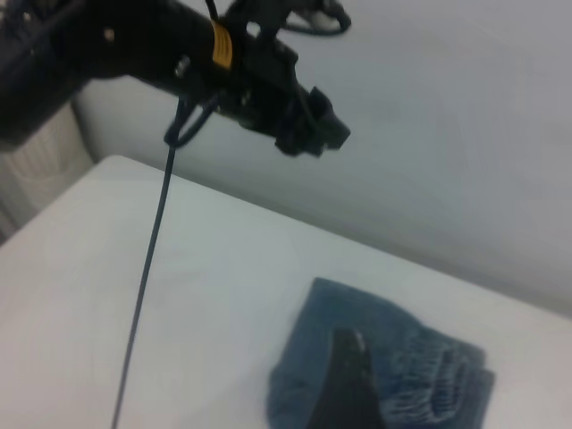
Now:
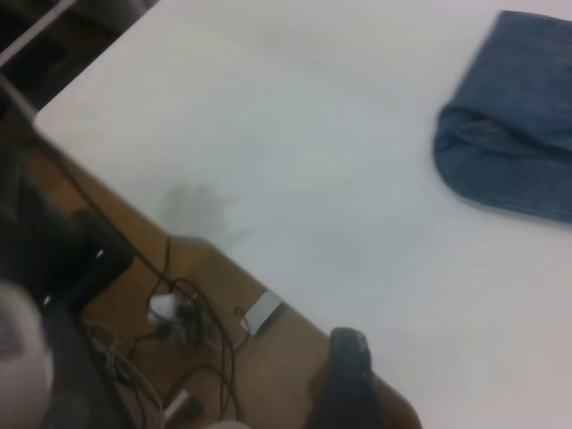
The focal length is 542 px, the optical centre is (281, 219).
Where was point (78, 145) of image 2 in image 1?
out of view
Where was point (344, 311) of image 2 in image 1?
out of view
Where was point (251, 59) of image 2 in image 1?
[78, 313]
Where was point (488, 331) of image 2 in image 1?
out of view
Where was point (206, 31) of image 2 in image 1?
[32, 284]
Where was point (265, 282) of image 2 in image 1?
out of view
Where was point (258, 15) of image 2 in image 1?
[86, 267]
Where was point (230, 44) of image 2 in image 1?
[57, 297]
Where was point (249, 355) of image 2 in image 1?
out of view
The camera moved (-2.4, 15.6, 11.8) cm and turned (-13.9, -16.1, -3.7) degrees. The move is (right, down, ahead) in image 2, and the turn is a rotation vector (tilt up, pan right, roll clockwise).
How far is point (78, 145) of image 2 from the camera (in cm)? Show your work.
In image 1: out of view, so can't triangulate
Estimated depth: about 82.4 cm
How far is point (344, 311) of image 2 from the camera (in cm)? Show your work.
In image 1: out of view, so can't triangulate
Estimated depth: about 58.7 cm
